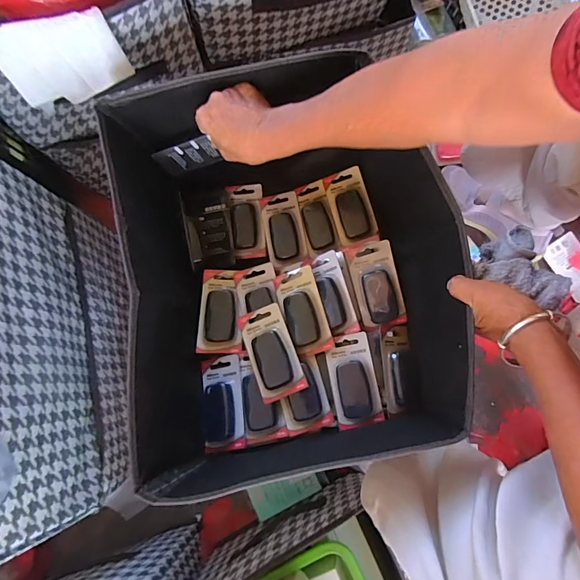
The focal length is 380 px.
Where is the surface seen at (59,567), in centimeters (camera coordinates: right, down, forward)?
(-36.6, 44.7, 68.5)

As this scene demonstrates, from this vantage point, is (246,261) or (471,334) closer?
(471,334)

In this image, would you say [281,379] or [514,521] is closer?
[514,521]

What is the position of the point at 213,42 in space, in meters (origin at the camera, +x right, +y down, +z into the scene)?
(-0.101, -0.343, 0.532)

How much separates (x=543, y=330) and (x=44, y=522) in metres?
0.499

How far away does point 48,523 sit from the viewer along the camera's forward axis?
1.390 ft

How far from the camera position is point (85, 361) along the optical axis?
0.521m

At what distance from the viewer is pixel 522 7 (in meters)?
0.648

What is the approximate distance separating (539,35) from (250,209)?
15.90 inches

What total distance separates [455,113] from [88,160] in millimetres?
597

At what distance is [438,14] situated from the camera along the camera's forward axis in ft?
2.252

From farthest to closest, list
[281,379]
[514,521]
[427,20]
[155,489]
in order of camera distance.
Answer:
[427,20]
[281,379]
[155,489]
[514,521]

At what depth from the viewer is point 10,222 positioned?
0.453m

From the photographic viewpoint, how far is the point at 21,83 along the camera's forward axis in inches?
18.25

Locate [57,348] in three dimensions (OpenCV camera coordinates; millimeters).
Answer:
(-255, 64, 466)

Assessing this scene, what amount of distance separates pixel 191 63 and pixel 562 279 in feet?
1.783

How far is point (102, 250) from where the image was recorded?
2.109 ft

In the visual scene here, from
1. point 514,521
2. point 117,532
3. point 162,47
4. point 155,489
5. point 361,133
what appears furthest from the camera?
point 117,532

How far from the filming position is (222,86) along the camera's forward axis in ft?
1.355

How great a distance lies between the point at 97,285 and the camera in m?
0.591

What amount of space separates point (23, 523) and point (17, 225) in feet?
0.990

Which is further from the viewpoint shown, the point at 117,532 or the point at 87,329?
the point at 117,532

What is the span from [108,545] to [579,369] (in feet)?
2.685
